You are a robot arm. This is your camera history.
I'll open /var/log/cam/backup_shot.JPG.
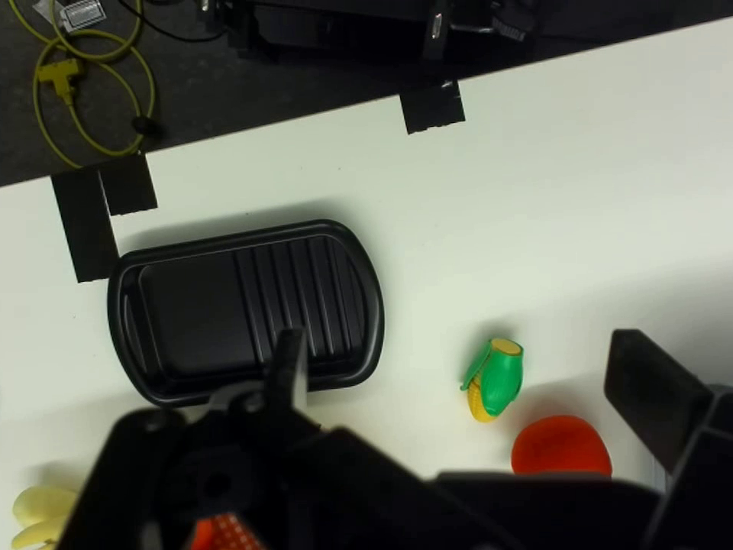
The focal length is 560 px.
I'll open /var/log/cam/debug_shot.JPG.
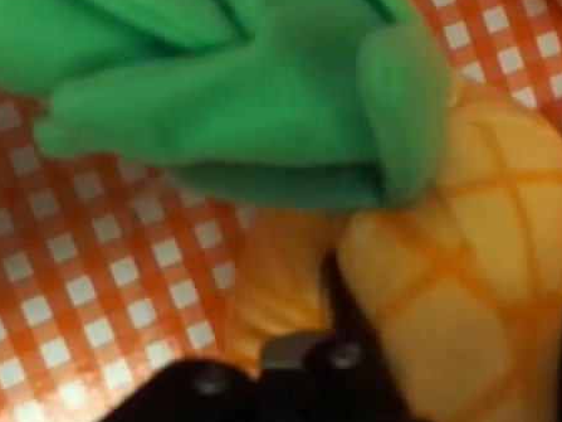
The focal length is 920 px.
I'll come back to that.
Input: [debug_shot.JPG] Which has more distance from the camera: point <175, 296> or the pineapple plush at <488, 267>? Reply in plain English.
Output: Point <175, 296> is further away.
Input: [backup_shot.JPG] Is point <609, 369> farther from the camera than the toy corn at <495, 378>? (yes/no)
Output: No.
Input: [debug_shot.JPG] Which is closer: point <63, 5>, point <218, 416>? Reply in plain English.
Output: Point <218, 416>, it seems.
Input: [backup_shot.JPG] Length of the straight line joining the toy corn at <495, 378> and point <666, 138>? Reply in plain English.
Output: About 242 millimetres, straight-line.
